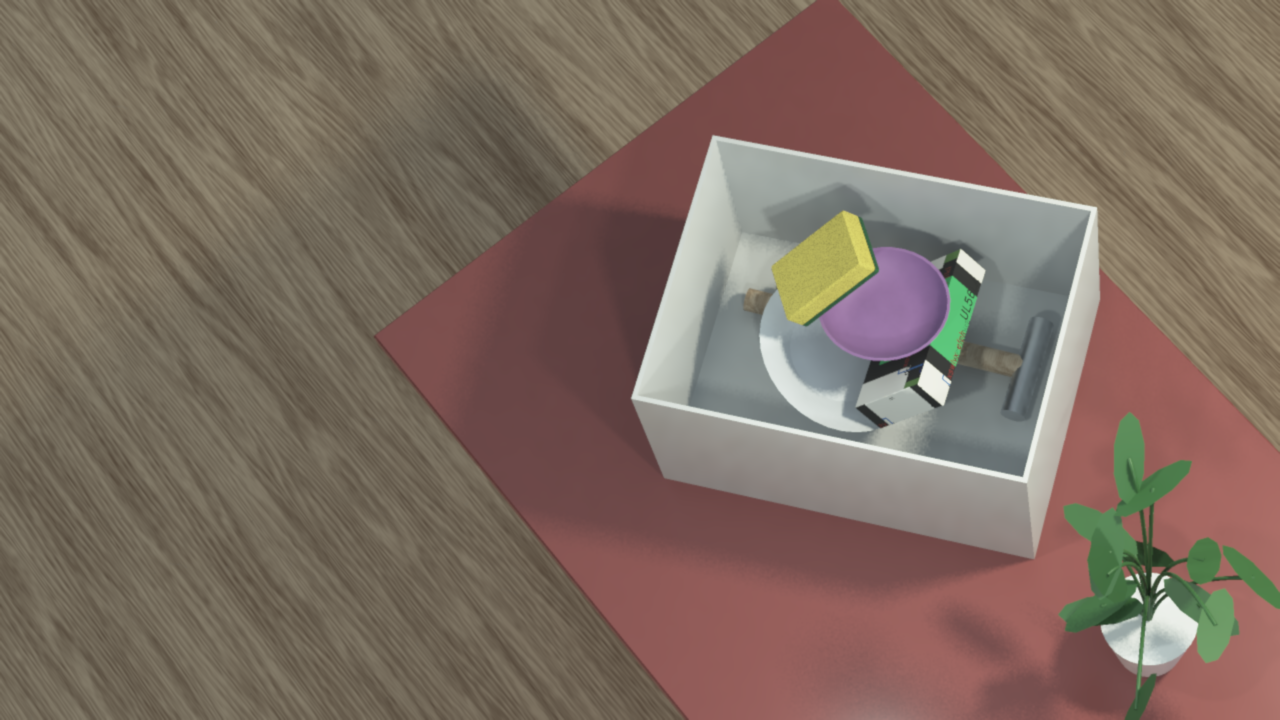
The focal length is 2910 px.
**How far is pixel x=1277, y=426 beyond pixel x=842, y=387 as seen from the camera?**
0.75 m

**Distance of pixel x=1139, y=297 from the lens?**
3.88 m

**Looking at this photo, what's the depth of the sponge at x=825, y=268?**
2.94 m

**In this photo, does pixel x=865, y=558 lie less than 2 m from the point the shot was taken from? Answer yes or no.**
no

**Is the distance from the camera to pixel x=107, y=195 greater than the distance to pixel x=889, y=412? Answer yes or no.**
yes

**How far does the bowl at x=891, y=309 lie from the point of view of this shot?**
3.00 m

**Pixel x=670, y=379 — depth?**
3.01 m

